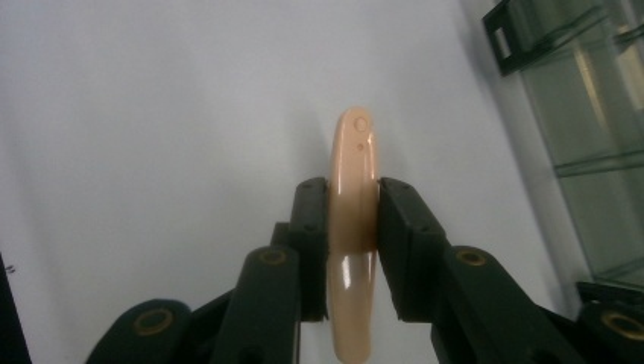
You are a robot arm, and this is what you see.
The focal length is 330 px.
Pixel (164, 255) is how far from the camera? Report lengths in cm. 13.0
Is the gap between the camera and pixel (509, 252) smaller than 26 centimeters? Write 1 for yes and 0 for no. 1
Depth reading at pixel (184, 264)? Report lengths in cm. 13.0
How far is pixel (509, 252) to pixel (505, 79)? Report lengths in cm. 7.6
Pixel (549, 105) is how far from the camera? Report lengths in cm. 13.4
